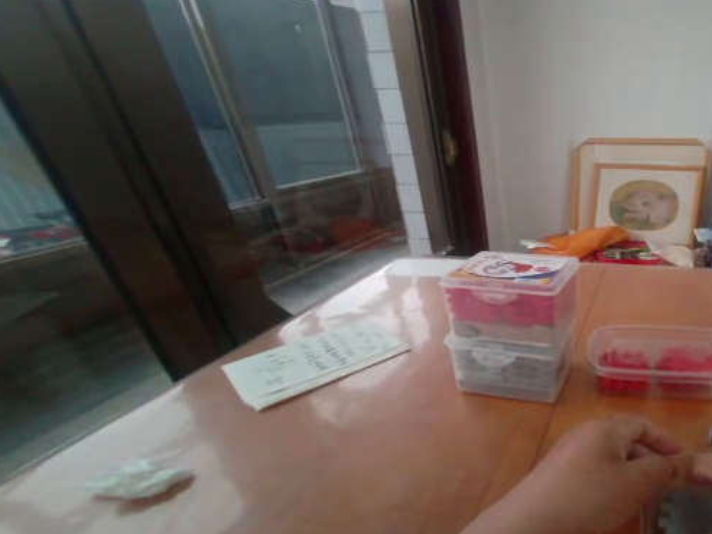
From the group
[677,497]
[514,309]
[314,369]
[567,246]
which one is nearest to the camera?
[677,497]

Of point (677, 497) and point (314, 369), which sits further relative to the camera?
point (314, 369)

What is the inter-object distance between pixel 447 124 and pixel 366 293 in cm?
88.3

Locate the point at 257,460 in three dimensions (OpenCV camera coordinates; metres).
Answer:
(-0.080, 0.240, 0.530)

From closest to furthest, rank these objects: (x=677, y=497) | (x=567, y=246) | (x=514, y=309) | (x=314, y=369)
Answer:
(x=677, y=497)
(x=514, y=309)
(x=314, y=369)
(x=567, y=246)

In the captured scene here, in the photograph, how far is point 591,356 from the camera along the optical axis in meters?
0.465

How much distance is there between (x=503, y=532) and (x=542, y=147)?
166.0cm

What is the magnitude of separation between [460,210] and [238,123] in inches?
66.74

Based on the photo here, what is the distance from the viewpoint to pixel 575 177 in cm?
154.9

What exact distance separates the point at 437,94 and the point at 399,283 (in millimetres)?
901

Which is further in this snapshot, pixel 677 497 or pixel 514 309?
pixel 514 309

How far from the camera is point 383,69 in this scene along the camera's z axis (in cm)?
147.6

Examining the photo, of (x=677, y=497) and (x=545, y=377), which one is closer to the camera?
(x=677, y=497)

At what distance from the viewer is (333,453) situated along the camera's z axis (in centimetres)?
50.4

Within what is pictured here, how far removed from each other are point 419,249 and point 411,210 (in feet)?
0.667

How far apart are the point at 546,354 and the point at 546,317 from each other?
0.055 metres

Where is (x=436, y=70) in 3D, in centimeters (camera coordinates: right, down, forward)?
(20.7, -76.3, 136.3)

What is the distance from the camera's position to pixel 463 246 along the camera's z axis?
1.664 metres

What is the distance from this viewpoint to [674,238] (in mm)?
1266

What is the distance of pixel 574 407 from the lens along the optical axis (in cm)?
46.3

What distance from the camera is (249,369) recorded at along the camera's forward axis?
2.238 feet

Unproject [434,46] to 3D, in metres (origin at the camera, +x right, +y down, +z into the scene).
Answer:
(0.198, -0.835, 1.327)

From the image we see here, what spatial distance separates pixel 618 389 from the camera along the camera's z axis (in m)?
0.432
